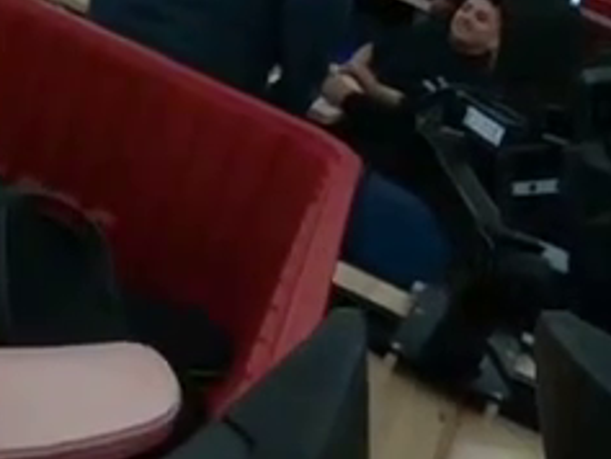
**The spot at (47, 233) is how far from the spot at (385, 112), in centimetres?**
166 cm

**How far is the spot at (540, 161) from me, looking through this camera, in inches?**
25 in

